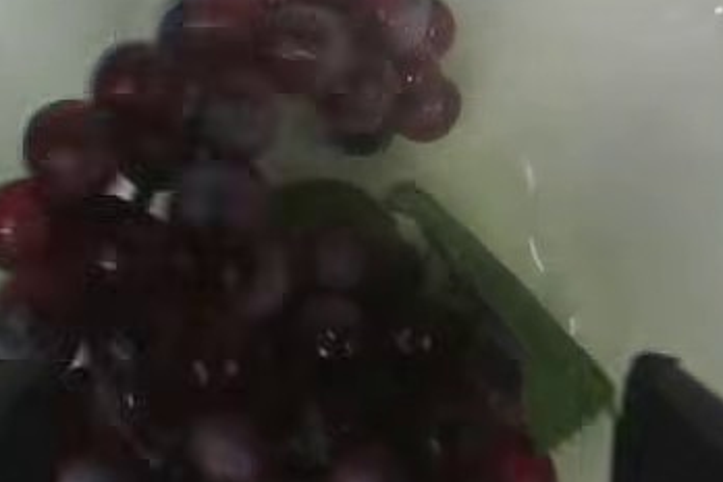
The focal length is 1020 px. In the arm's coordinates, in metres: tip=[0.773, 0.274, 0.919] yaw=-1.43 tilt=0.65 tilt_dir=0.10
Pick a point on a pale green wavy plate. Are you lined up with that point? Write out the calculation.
Pale green wavy plate: at (688, 109)
Where the gripper would land if lowered straight down: (307, 442)
Error right in the picture: about 0.104 m
Error up in the picture: about 0.089 m
Picture right, in the arm's axes = (cos(yaw), sin(yaw)) = (cos(-1.43), sin(-1.43)) = (0.140, -0.990)
Picture up, in the arm's axes = (-sin(yaw), cos(yaw)) = (0.990, 0.140)
Move = error right * picture right + error up * picture up = 0.104 * (0.140, -0.990) + 0.089 * (0.990, 0.140) = (0.103, -0.090) m
New position = tip + move = (0.773, 0.274) + (0.103, -0.090) = (0.876, 0.184) m
Length of the move = sqrt(0.103^2 + (-0.090)^2) = 0.137 m
Lined up (within 0.02 m)? 0.137 >= 0.02, so no
